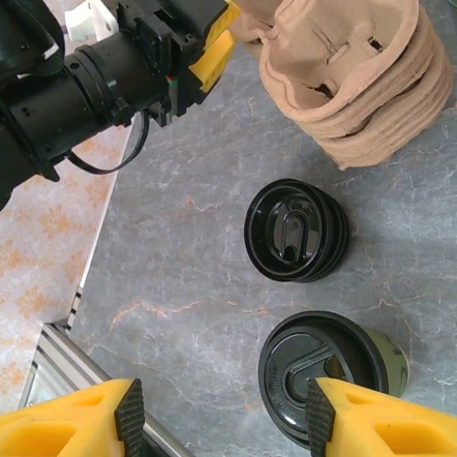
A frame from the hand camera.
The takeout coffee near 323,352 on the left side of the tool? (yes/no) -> No
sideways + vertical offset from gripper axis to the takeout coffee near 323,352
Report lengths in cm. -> Right by 6.2 cm; down by 9.8 cm
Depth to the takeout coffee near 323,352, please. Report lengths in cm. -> 25.2 cm
